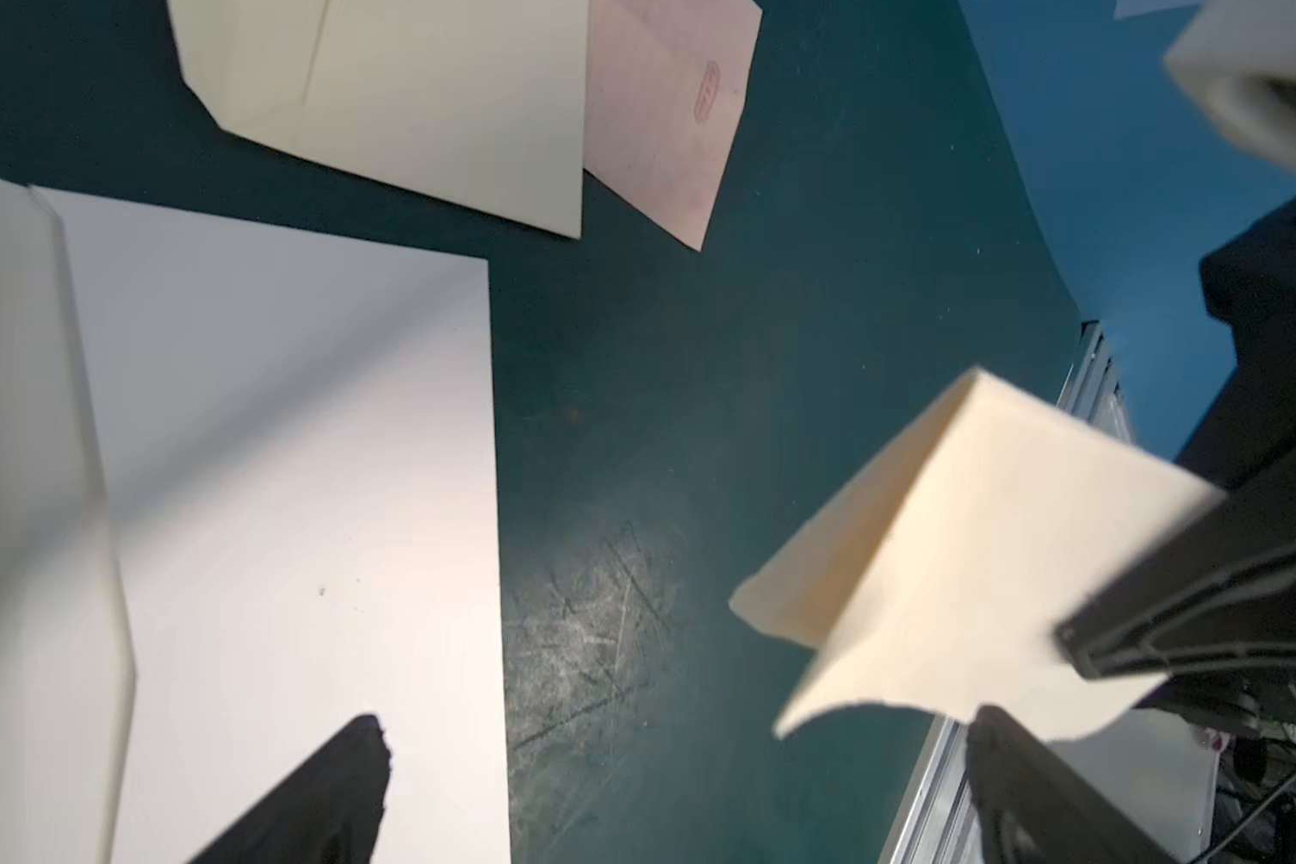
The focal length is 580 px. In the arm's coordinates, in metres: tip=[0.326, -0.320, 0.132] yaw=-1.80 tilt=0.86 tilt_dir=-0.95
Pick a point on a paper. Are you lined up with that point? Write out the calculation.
Paper: at (673, 18)
Spot straight below the gripper: (459, 600)
Offset right in the image: about 0.082 m
Offset up in the image: about 0.229 m
Image right, in the arm's axes = (cos(yaw), sin(yaw)) = (cos(-1.80), sin(-1.80)) = (-0.227, -0.974)
Image up, in the arm's axes = (-sin(yaw), cos(yaw)) = (0.974, -0.227)
Move = offset right * image right + offset up * image up = 0.082 * (-0.227, -0.974) + 0.229 * (0.974, -0.227) = (0.204, -0.132) m
New position = tip + move = (0.326, -0.320) + (0.204, -0.132) = (0.530, -0.452) m
Length of the move = sqrt(0.204^2 + (-0.132)^2) = 0.243 m
Lined up (within 0.02 m)? 0.243 >= 0.02, so no
